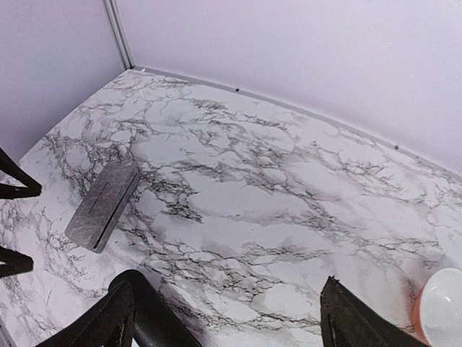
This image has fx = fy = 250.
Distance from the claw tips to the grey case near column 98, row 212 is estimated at 13in.
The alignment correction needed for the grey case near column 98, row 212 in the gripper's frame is 8in to the left and 5in down.
